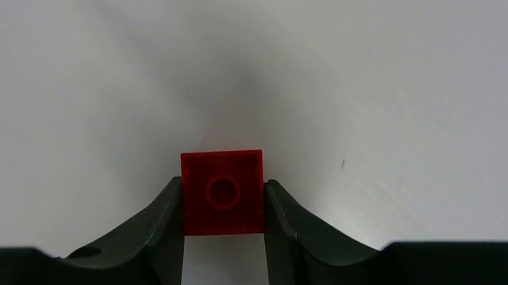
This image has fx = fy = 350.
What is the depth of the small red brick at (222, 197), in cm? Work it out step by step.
True size ≈ 3.2 cm
Edges: (221, 151), (224, 234)
Size in pixels = sqrt((224 - 221)^2 + (234 - 151)^2) = 83 px
Depth = focal length * true size / size in pixels = 350 * 3.2 / 83 = 13.5 cm
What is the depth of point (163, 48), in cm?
16.4
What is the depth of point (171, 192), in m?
0.13
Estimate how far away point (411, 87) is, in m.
0.15
